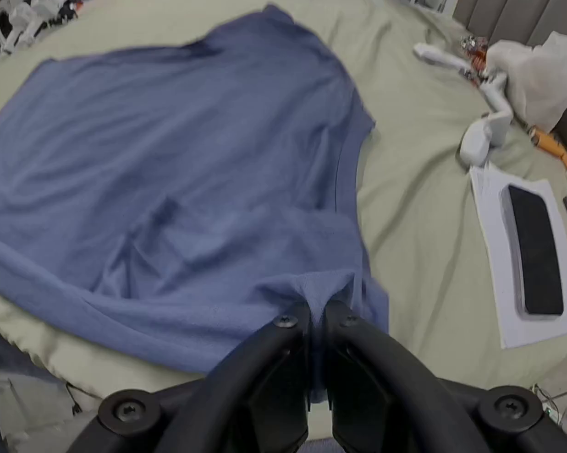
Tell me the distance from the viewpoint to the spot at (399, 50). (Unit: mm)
389
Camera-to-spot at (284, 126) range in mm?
266
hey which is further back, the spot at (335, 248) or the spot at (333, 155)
spot at (333, 155)
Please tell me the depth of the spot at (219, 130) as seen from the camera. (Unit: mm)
259
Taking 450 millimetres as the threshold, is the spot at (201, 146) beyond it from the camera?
no
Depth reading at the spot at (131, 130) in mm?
255
